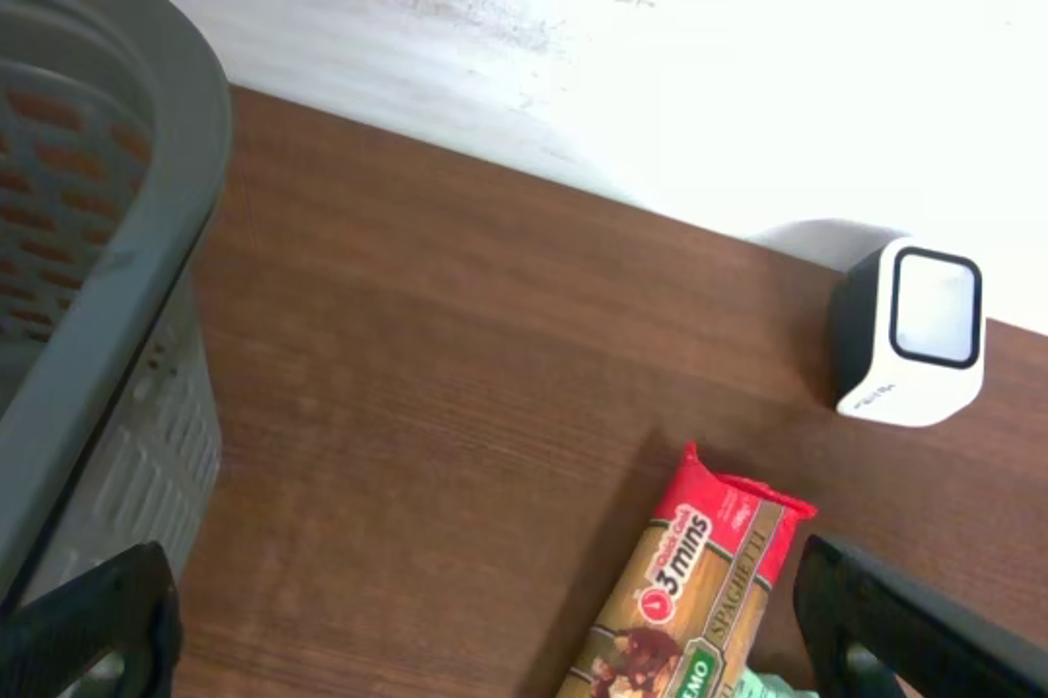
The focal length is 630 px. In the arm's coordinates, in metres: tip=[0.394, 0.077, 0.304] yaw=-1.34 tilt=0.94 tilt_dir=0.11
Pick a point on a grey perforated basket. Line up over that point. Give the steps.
Grey perforated basket: at (49, 104)
Spot straight below the gripper: (395, 651)
Error right in the picture ≈ -0.143 m
Error up in the picture ≈ 0.163 m
Picture right, in the arm's axes = (cos(yaw), sin(yaw)) = (cos(-1.34), sin(-1.34)) = (0.229, -0.973)
Picture up, in the arm's axes = (-sin(yaw), cos(yaw)) = (0.973, 0.229)
Move = error right × picture right + error up × picture up = -0.143 × (0.229, -0.973) + 0.163 × (0.973, 0.229) = (0.126, 0.176) m
New position = tip + move = (0.394, 0.077) + (0.126, 0.176) = (0.520, 0.253) m
Distance to move = √(0.126² + 0.176²) = 0.216 m
Lined up already (within 0.02 m)? 0.216 ≥ 0.02, so no
